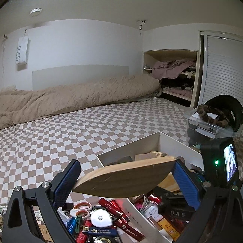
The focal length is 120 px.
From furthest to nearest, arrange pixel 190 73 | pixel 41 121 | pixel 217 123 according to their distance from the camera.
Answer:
1. pixel 190 73
2. pixel 41 121
3. pixel 217 123

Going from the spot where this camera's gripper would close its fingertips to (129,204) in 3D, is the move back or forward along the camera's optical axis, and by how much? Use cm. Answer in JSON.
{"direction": "forward", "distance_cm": 5.2}

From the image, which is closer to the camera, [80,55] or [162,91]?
[80,55]

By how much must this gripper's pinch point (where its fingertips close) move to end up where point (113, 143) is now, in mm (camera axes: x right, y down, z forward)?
(-44, 63, 414)

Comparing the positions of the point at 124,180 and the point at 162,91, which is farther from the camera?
the point at 162,91

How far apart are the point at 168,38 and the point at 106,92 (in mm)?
956

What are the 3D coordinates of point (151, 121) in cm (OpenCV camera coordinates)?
(19.8, 0.0, 75.7)

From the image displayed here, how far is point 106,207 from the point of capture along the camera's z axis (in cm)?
24.3

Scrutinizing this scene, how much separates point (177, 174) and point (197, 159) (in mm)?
291

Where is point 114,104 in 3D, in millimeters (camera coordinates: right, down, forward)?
(-67, -158, 1057)

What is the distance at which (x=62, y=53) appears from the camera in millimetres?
916

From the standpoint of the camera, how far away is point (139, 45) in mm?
1309

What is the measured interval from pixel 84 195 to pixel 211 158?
340 millimetres

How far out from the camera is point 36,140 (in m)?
0.51

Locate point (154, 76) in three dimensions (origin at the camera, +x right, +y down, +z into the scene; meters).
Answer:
(0.413, -0.564, 1.318)

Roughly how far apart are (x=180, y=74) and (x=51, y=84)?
1.36 metres

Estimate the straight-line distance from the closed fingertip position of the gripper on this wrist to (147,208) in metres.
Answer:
0.20

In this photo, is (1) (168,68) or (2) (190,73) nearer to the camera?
(2) (190,73)

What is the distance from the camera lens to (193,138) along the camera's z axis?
423 mm

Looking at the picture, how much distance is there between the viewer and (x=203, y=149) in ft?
0.35

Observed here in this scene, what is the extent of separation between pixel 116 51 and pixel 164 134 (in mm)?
1220

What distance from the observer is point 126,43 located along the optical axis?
121.0cm

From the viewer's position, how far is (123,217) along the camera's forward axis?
0.22 metres

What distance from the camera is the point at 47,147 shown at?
1.555ft

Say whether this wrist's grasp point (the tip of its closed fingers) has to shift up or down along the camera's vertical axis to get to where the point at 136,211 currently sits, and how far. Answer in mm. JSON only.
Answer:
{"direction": "down", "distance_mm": 119}

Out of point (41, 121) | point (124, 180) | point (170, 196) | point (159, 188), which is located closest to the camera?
point (124, 180)

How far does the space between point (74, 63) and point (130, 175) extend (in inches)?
49.56
